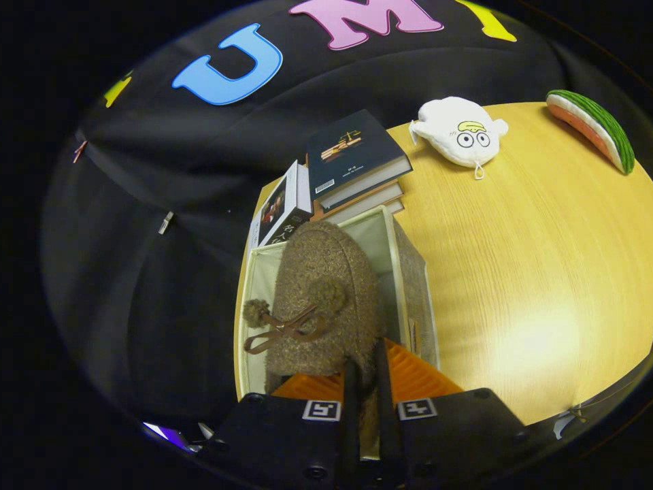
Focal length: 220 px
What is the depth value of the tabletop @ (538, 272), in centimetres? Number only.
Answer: 19.9
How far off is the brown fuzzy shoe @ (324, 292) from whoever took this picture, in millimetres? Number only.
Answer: 128
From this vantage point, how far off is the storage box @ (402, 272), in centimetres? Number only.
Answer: 16.5
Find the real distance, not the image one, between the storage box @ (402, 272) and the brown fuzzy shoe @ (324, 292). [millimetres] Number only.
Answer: 71
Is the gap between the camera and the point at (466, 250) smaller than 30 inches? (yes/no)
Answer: Yes.
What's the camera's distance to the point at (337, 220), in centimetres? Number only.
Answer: 38.4
